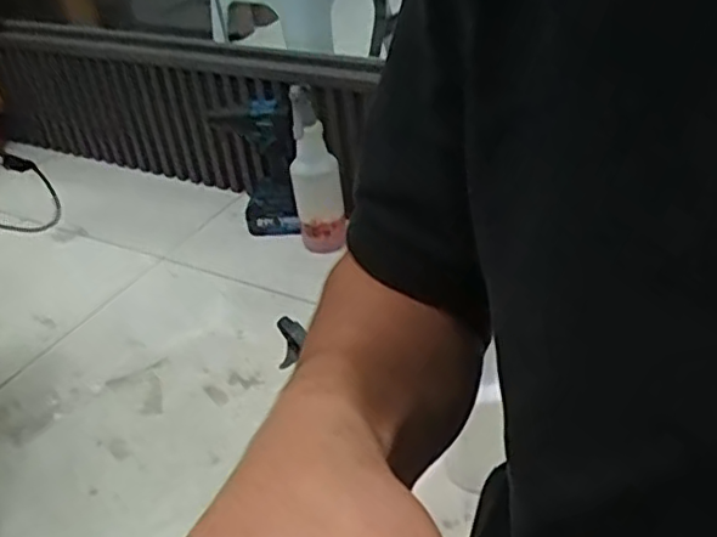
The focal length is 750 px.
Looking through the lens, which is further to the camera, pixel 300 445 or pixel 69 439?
pixel 69 439

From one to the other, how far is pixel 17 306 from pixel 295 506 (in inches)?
45.00

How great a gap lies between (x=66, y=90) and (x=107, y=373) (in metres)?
0.885

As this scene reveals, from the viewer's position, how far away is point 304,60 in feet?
5.090

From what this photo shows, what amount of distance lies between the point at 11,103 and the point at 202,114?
56.9cm

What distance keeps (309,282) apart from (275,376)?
12.37 inches

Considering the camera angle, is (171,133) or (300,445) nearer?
(300,445)

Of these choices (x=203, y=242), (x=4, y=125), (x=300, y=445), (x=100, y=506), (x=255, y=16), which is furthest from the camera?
(x=255, y=16)

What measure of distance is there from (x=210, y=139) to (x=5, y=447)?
67.1 centimetres

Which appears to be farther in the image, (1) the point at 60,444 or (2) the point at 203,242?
(2) the point at 203,242

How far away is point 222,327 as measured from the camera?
1221 millimetres

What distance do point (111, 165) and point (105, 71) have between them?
0.209m

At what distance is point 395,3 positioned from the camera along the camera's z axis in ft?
4.830

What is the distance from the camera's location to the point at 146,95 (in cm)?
149.3

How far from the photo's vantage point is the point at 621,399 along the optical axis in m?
0.403

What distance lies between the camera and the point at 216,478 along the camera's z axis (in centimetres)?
101.5

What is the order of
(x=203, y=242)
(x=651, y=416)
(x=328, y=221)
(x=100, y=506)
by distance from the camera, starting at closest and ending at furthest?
(x=651, y=416) → (x=100, y=506) → (x=328, y=221) → (x=203, y=242)

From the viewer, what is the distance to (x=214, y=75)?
4.549 feet

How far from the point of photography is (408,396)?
0.284 metres

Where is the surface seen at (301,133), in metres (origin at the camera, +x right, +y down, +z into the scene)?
(-0.090, -0.216, 1.199)

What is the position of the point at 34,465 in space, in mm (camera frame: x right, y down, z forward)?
(-442, 270, 1025)

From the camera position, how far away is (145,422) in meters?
1.058

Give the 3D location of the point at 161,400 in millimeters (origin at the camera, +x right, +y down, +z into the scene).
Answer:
(-286, 191, 1087)
